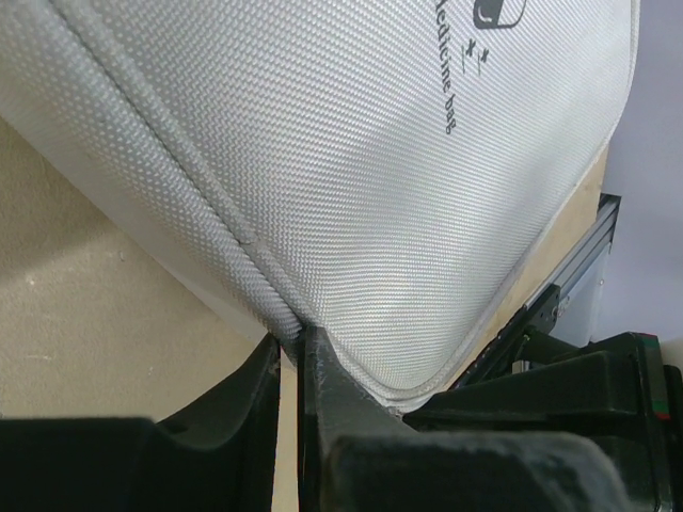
Question: Checking: how far is the spot at 390,84 from my camera right now? Measure in cm. Answer in a sentence.
Answer: The z-distance from the camera to the spot at 390,84 is 12.3 centimetres.

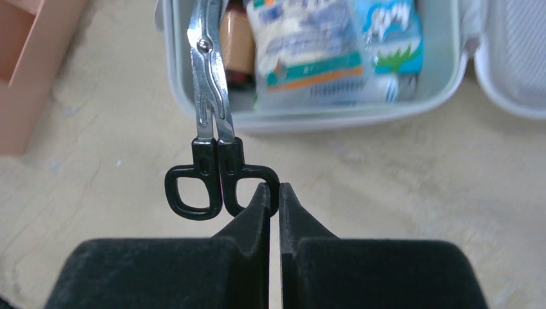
Question: Checking: how far is the spot at 360,260 from my camera right now? Measure in cm. Answer in a sentence.
Answer: The z-distance from the camera to the spot at 360,260 is 3.2 centimetres.

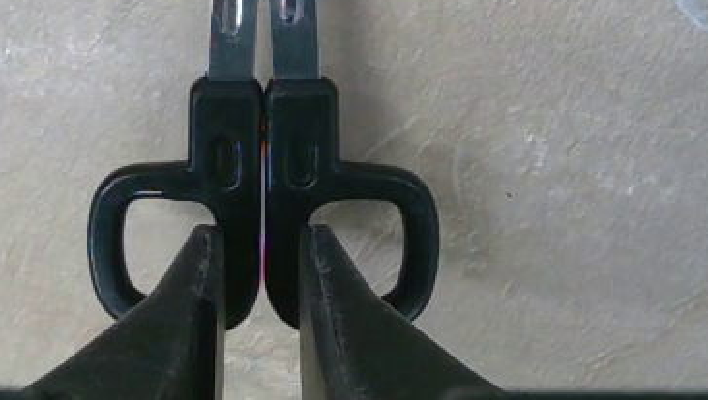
Question: Checking: how far is the spot at 645,76 from my camera right now? Measure in cm. Answer in a sentence.
Answer: The z-distance from the camera to the spot at 645,76 is 15.6 centimetres.

